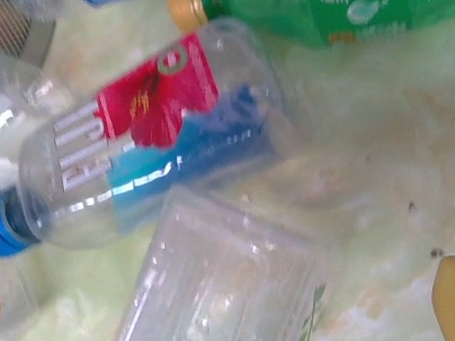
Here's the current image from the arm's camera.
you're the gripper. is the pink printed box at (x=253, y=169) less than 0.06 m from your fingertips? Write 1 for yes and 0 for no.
No pink printed box in view, so I can't say.
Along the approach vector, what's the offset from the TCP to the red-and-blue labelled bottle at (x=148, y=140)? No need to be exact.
Close to 0.08 m.
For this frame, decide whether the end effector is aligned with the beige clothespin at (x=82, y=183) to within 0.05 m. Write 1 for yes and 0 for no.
I can't find the beige clothespin in this picture.
